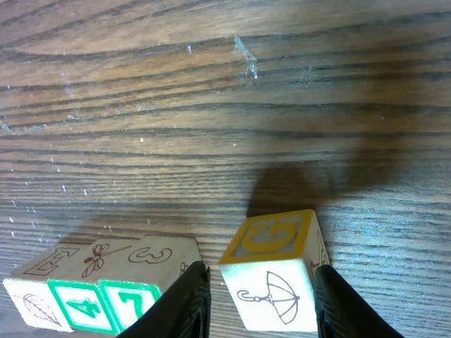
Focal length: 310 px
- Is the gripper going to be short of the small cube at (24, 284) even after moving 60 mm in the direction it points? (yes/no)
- no
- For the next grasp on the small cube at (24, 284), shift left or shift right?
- left
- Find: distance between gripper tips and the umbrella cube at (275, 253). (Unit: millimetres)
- About 8 mm from the umbrella cube at (275, 253).
